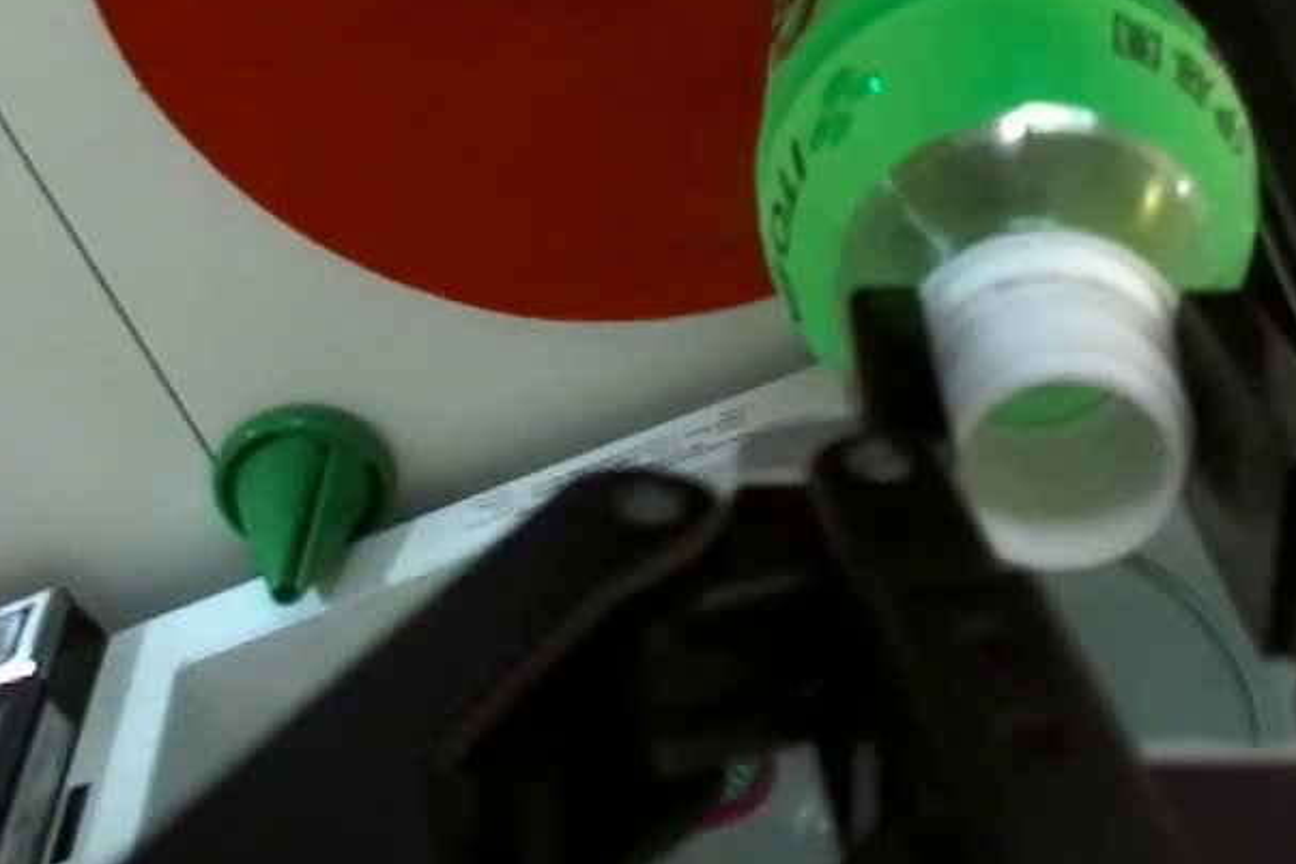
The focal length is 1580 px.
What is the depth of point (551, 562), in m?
0.11
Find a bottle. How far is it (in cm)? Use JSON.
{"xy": [1004, 164], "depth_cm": 18.1}
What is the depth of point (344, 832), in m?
0.09
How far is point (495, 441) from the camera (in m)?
0.65
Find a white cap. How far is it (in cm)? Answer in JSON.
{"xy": [1043, 304], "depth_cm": 16.3}
